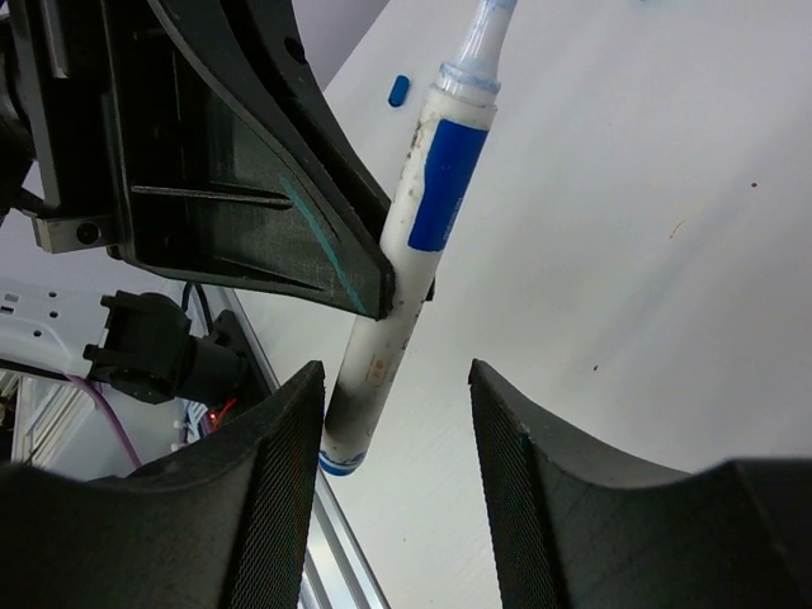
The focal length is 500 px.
How long is the blue label @ column 458, row 145, measured along its longest visible side?
0.028 m
